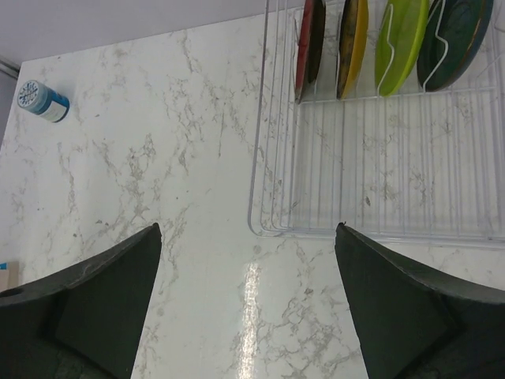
How far ahead of your fingertips is the lime green plate near (409, 19), counting only the way the gripper faces in centimeters? Use a full sentence. Answer: The along-axis distance from the fingertips to the lime green plate near (409, 19) works out to 28.2 cm.
Would a 30 cm advance of the TCP along its approach vector fall short of the dish rack near (404, 166)? Answer: no
Can you see if the lime green plate near (409, 19) is left of the fingertips? Answer: no
left/right distance from the fingertips to the dish rack near (404, 166)
(Unit: centimeters) Use a full sentence. Answer: Laterally, the dish rack near (404, 166) lies away from the gripper tips by 21.5 cm right.
